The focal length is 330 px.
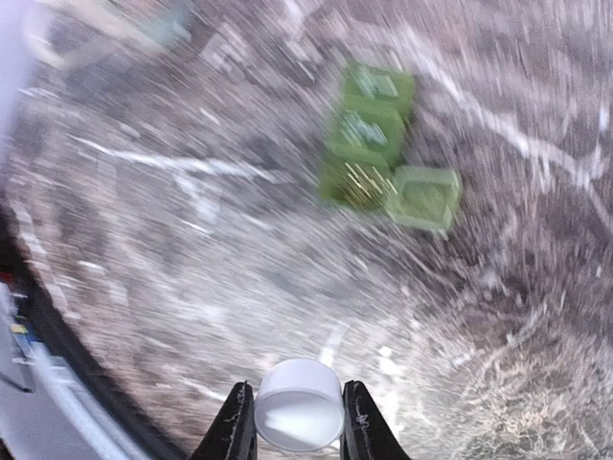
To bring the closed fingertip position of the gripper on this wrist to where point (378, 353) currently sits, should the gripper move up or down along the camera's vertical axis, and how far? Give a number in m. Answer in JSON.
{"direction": "down", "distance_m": 0.022}

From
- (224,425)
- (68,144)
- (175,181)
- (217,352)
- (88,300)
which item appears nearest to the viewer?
(224,425)

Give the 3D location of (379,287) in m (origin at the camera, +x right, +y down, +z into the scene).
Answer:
(0.049, 0.034, 0.189)

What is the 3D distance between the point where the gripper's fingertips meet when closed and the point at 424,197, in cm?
10.9

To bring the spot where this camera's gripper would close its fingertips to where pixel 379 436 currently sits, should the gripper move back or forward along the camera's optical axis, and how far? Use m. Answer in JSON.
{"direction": "back", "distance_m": 0.031}

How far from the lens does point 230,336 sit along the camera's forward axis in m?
0.221

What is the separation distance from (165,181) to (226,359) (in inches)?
5.76

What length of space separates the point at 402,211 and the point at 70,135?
1.199ft

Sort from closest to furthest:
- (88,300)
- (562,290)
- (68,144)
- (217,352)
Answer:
(562,290) → (217,352) → (88,300) → (68,144)

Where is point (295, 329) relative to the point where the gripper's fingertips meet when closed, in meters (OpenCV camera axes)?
(-0.002, 0.011, 0.112)

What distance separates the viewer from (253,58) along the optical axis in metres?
0.228

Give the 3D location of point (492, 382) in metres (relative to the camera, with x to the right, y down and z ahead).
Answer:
(0.119, 0.092, 0.161)

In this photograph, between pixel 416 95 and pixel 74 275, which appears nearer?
pixel 416 95

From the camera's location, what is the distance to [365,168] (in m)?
0.180

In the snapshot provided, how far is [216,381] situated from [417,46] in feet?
0.910

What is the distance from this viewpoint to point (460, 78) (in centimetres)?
17.7

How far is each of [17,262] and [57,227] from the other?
133mm

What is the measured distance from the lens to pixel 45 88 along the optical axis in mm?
353

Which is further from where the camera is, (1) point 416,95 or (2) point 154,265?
(2) point 154,265

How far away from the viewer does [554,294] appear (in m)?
0.152

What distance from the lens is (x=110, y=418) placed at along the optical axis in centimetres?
26.6

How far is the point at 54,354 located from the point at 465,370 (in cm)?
42.5

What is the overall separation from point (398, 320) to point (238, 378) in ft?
0.395

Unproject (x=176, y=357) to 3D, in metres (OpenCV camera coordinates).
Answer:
(-0.096, 0.101, 0.237)

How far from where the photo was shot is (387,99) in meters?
0.168

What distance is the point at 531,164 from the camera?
16.0cm

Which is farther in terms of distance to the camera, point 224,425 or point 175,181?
point 175,181
